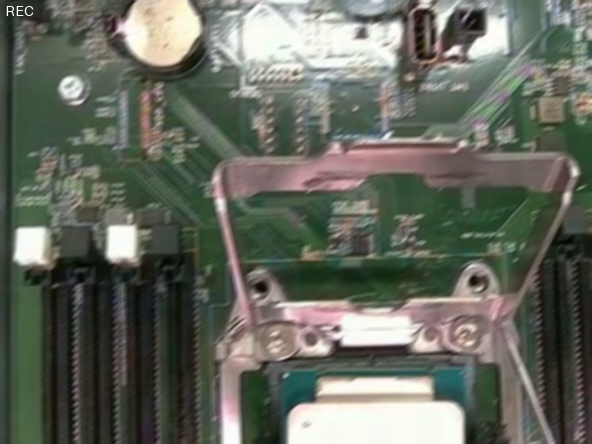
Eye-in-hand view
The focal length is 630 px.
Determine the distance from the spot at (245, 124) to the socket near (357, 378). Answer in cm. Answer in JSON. {"answer_cm": 7.0}
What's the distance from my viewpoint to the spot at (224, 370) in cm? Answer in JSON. {"answer_cm": 16.0}
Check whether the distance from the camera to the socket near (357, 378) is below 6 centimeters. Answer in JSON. {"answer": false}
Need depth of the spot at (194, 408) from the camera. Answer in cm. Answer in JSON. {"answer_cm": 16.0}
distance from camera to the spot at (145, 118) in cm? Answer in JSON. {"answer_cm": 16.4}
